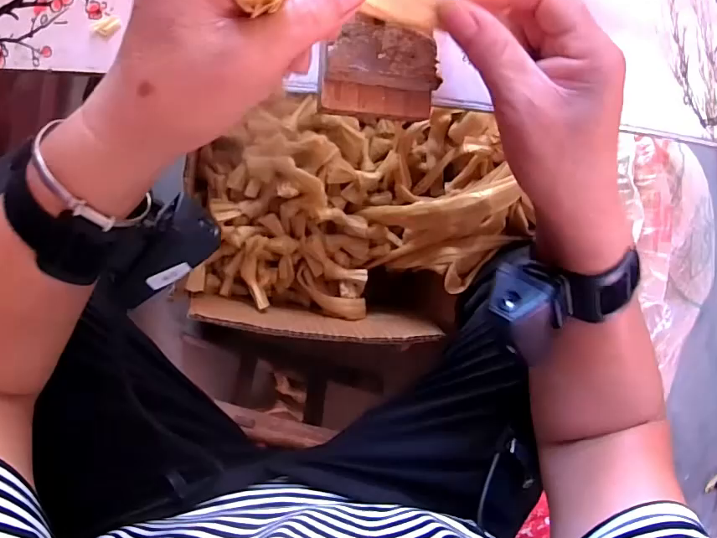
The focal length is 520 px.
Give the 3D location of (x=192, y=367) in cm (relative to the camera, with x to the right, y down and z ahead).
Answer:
(-24.7, 15.8, 75.4)

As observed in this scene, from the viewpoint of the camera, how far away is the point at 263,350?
769mm

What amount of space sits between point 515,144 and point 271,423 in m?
0.386

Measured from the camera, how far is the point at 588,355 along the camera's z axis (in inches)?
11.47

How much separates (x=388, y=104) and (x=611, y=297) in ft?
0.525

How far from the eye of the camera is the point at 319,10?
0.172m

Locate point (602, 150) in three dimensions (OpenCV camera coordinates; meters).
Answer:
(0.113, -0.047, 0.211)

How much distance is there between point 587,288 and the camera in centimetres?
25.7

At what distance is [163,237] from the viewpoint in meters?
0.237

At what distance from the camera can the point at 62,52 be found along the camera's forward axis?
22.7 cm

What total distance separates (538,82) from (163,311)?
65.7 centimetres

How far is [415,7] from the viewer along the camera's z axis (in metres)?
0.203

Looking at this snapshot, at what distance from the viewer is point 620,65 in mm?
199

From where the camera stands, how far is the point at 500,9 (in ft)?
0.688

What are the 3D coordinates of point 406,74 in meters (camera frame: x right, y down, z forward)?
(0.026, -0.094, 0.241)

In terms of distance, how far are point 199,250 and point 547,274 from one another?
0.618ft
